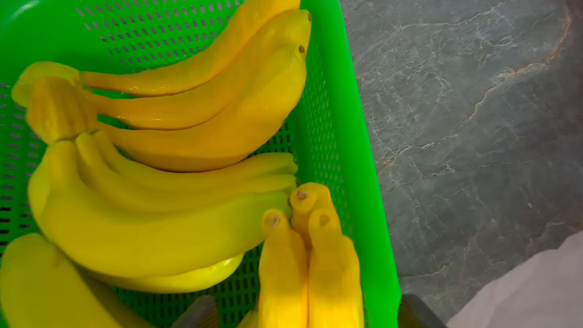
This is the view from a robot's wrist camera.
Taken left-right from the claw, the banana at (120, 242) is located 10.4 centimetres left.
The left/right gap between the gripper fingers and the green basket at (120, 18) measures 14.5 centimetres left.
